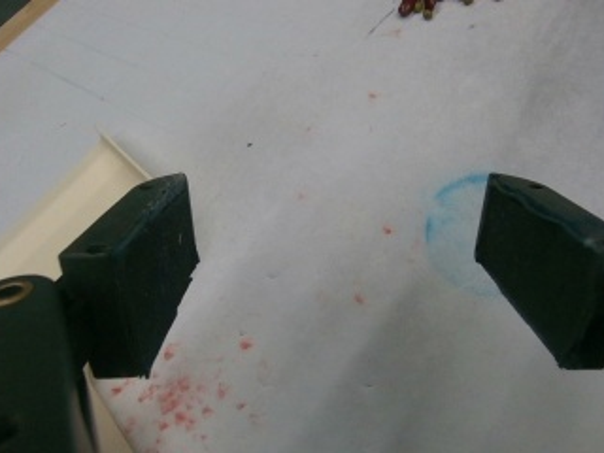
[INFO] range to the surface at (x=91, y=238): 7.9 cm.
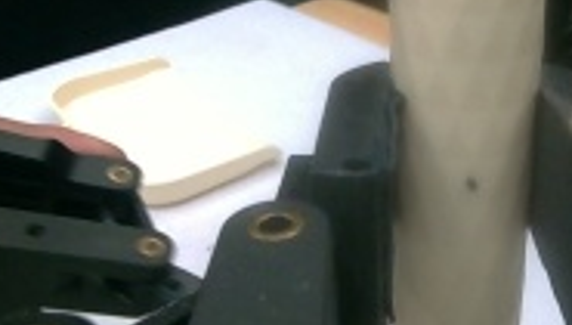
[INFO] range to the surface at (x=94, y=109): 52.6 cm.
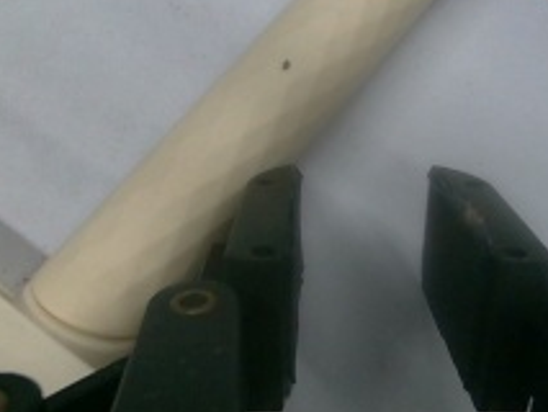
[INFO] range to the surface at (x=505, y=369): 7.4 cm.
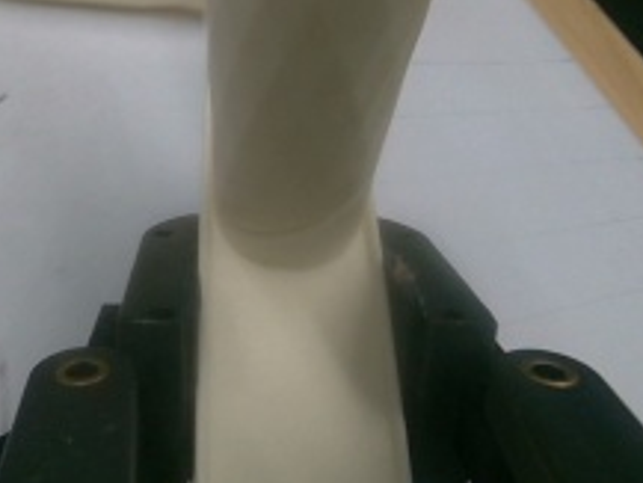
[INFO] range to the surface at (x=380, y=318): 9.3 cm.
